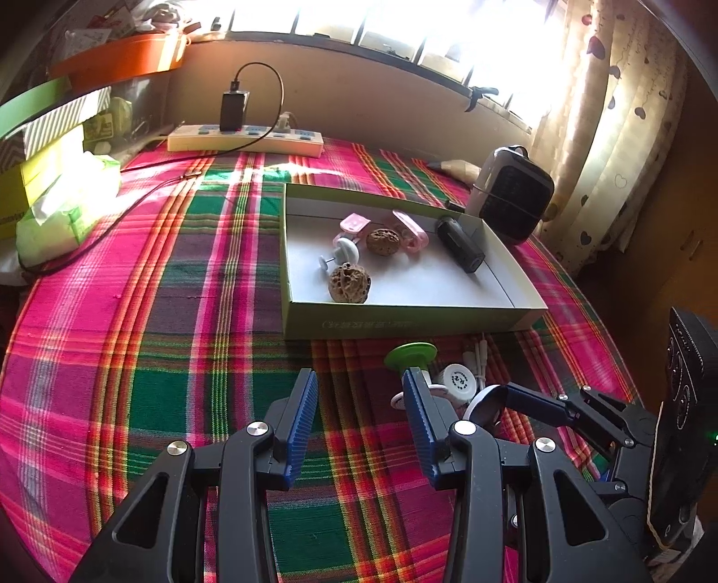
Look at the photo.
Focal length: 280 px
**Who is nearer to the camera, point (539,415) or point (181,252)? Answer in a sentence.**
Weighing point (539,415) against point (181,252) for camera distance, the nearer is point (539,415).

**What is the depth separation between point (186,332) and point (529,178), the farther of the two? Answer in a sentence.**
The depth gap between point (186,332) and the farther point (529,178) is 149 millimetres.

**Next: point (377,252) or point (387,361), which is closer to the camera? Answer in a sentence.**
Of point (377,252) and point (387,361), the lower depth value goes to point (387,361).

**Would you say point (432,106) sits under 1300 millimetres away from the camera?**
yes

